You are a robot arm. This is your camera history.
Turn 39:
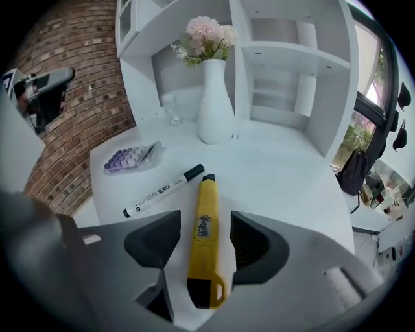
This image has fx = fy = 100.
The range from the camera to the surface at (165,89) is 64.4cm.
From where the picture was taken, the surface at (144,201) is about 12.5cm away.
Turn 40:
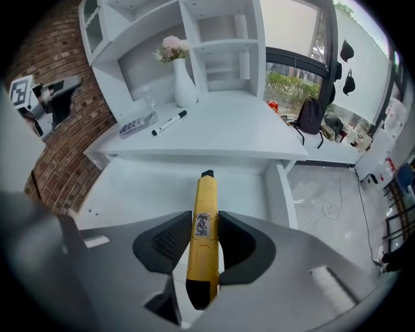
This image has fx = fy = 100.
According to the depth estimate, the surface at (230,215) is 9.0cm from the camera.
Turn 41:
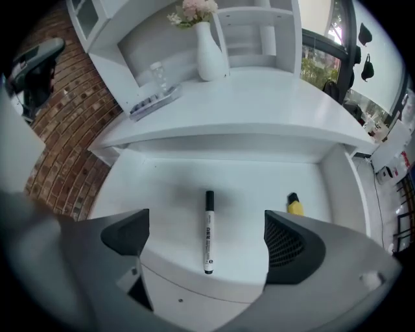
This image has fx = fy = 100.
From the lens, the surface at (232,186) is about 19.0cm away.
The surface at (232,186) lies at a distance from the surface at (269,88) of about 21.3cm.
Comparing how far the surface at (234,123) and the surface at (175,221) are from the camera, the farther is the surface at (175,221).
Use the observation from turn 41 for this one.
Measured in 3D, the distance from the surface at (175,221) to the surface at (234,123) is 20.9cm.
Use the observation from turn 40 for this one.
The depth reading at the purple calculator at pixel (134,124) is 27.9cm.
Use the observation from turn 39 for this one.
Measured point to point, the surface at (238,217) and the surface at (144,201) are 12.8cm apart.
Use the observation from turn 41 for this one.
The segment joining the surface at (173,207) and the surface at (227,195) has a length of 11.9cm.
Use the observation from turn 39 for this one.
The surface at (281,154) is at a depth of 19.9cm.
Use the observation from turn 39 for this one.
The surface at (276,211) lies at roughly 10.8cm from the camera.
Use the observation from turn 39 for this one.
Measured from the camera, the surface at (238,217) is 7.8cm away.
